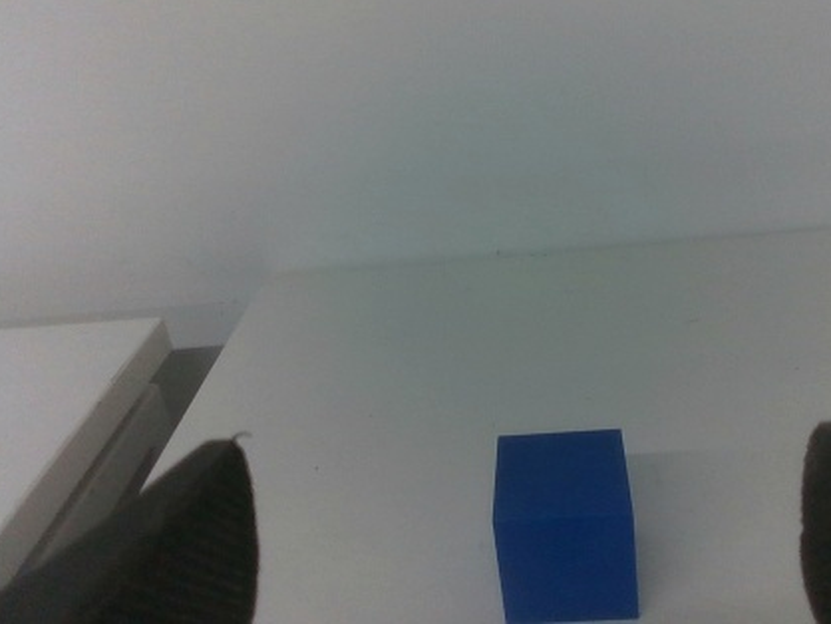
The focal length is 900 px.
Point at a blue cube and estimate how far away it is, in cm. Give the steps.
Location: (563, 495)
Opposite edges: (494, 531), (632, 523)
Size in pixels = √((632 - 494)² + (531 - 523)²) = 138 px
Physical size ≈ 4.8 cm
Distance = focal length · physical size / size in pixels = 900 · 4.8 / 138 = 31.3 cm
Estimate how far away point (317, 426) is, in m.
0.47
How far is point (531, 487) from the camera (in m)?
0.32
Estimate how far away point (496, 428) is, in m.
0.45
